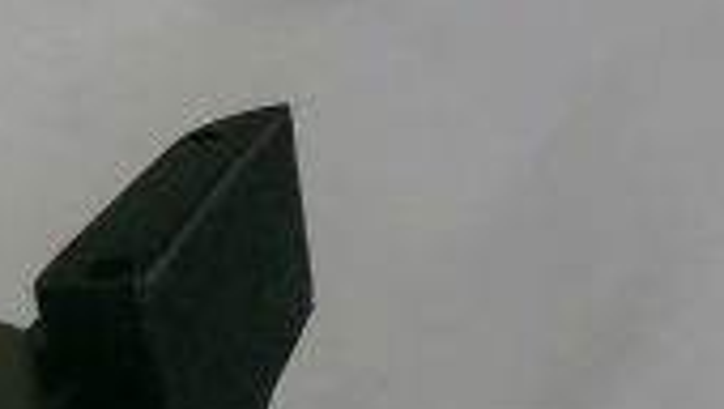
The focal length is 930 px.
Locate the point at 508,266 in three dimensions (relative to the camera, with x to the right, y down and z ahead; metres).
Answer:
(0.032, 0.013, 0.196)

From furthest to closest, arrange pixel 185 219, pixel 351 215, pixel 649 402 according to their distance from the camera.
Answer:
pixel 351 215 → pixel 649 402 → pixel 185 219

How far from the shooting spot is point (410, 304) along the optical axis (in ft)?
0.64

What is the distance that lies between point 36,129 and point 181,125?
34 mm

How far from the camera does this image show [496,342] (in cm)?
19.0

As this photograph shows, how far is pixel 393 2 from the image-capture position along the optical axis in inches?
9.01

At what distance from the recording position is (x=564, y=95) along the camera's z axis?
0.21m

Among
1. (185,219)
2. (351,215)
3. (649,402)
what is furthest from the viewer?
(351,215)

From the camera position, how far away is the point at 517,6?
222 millimetres

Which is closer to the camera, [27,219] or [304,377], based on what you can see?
[304,377]

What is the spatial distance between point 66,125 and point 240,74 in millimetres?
41

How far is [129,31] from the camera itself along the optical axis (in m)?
0.24

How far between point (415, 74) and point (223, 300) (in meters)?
0.14

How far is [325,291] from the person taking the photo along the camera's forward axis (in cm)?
20.2

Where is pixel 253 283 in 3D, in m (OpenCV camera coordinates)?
(-0.011, 0.008, 0.099)

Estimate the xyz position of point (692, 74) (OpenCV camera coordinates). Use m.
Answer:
(0.077, -0.030, 0.206)

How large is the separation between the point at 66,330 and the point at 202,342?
0.01 m

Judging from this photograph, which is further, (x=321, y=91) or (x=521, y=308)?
(x=321, y=91)

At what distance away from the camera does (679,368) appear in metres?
0.18

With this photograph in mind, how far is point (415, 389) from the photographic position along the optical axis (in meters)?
0.19

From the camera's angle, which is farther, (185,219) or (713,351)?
(713,351)

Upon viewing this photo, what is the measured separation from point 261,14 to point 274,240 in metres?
0.14

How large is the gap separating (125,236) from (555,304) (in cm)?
12.2
